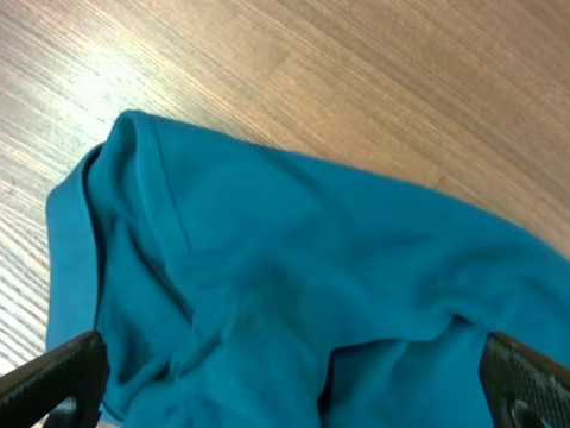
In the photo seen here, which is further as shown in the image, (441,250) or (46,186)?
(441,250)

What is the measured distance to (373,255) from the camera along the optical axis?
306 mm

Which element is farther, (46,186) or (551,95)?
(551,95)

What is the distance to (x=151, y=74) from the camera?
0.292 meters

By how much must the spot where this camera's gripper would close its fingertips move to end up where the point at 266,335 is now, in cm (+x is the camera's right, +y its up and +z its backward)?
(-1.5, -5.3, -18.0)

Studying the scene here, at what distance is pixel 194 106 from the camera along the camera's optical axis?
0.970 ft

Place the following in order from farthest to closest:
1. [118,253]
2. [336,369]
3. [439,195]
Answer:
[439,195] → [336,369] → [118,253]

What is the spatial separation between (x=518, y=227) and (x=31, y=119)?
15.43 inches

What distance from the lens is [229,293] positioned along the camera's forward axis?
0.279 m

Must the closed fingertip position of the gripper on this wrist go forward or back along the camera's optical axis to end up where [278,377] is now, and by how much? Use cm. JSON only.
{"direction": "forward", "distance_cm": 17.1}

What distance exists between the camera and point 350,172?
0.308m

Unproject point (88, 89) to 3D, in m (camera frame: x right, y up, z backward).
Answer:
(-0.142, 0.090, -0.283)

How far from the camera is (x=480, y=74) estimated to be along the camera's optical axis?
13.44 inches

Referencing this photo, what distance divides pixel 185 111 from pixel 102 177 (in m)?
0.077

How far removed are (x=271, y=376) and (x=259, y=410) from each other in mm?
23

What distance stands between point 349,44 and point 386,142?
3.44 inches

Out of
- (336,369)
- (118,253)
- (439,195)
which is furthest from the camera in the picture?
(439,195)

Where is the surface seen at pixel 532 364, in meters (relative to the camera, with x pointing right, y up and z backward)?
(0.049, -0.030, -0.074)

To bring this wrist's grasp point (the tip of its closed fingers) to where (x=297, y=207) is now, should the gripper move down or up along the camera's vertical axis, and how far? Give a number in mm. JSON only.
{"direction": "up", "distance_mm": 39}

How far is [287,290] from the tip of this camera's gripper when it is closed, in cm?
19.7

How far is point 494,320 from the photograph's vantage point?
31.1cm

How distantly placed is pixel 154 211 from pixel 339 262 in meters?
0.141

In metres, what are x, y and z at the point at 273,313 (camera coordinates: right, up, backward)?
(-0.008, -0.073, -0.283)

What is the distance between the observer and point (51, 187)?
27.5 cm

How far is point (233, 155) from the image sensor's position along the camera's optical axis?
0.288 metres

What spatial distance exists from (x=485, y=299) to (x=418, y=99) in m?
0.177

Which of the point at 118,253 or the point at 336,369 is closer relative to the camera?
the point at 118,253
